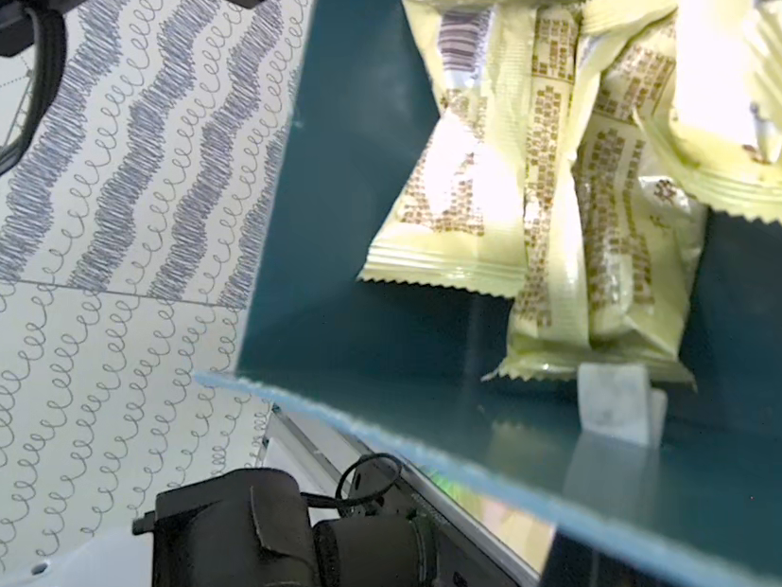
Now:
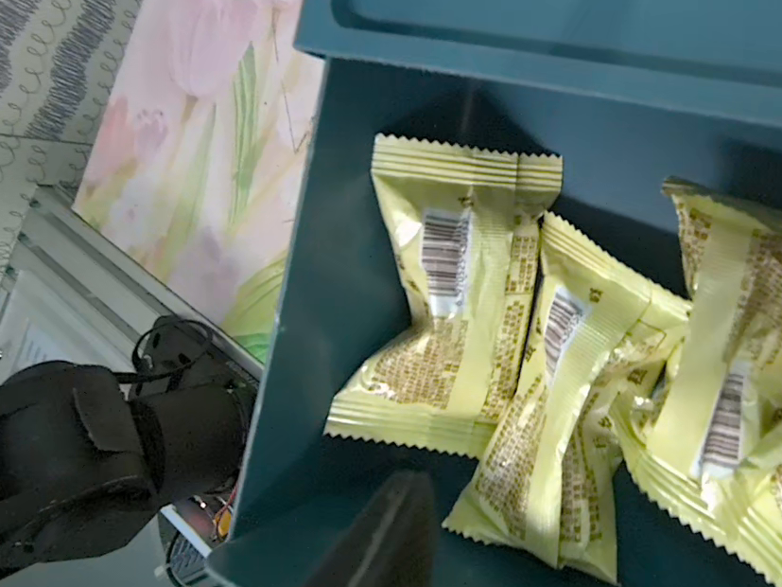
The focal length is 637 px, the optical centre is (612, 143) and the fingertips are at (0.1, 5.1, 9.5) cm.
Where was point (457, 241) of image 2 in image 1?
[476, 25]
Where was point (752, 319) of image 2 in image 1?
out of view
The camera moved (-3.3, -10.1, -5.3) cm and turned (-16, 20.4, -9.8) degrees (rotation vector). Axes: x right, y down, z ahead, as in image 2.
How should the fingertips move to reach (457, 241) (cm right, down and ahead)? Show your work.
Same point in image 1: (476, 25)
Lens distortion: small
Corrected for the turn = (476, 25) rotated by (16, -20.4, 9.8) degrees = (221, -266)
Parallax in y = -266 - 241 = -507 px
Pixels from centre = -266 - 143 = -409 px
Depth = (focal length × move down - pixels from centre × move ahead) / parallax = (637 × (-10.1) - (-409) × (-5.3)) / (-507) = (-6433.7 - 2167.7) / (-507) = -8601.4 / (-507) = 17.0 cm
Right of the camera ≈ -4.2 cm
Down from the camera ≈ 2.4 cm
Offset = (right, down, depth) - fingertips = (-4.2, 2.4, 17.0) - (0.1, 5.1, 9.5) = (-4.3, -2.7, 7.5) cm
Between the fingers? no
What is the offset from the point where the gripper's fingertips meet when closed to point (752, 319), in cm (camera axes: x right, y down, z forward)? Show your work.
Same point in image 1: out of view, so can't triangulate
Estimated depth ≈ 14.9 cm
Right of the camera ≈ 3.3 cm
Down from the camera ≈ 3.8 cm
Offset = (right, down, depth) - fingertips = (3.3, 3.8, 14.9) - (0.1, 5.1, 9.5) = (3.2, -1.3, 5.4) cm
Between the fingers? no
